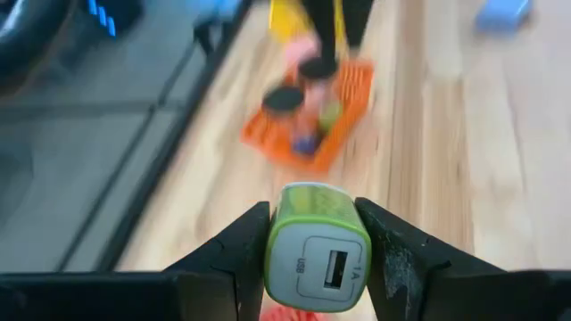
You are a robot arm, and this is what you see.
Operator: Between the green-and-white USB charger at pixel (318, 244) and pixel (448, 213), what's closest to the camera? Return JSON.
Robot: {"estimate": "green-and-white USB charger at pixel (318, 244)"}
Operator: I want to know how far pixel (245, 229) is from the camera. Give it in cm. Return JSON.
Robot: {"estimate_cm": 7.9}
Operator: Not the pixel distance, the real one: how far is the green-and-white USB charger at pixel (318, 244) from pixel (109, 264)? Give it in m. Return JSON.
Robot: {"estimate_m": 0.392}
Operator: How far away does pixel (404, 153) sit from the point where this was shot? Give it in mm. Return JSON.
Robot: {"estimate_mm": 328}
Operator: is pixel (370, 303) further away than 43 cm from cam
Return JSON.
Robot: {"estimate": false}
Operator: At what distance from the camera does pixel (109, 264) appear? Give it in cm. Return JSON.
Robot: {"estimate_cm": 37.0}
